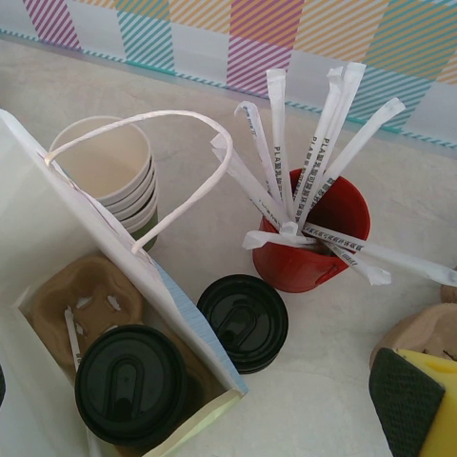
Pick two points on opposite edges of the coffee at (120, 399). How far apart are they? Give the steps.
Physical size: about 8.8 cm
Opposite edges: (90, 430), (175, 345)
Apparent size = sqrt((175 - 90)^2 + (430 - 345)^2) = 120 px
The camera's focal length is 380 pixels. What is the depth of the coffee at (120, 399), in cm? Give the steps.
Distance = focal length * physical size / apparent size = 380 * 8.8 / 120 = 27.9 cm
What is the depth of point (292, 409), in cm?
38.0
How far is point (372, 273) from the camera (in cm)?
24.2
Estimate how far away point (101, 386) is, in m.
0.284
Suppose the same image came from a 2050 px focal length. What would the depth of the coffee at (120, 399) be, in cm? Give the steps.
Distance = focal length * physical size / apparent size = 2050 * 8.8 / 120 = 150.3 cm
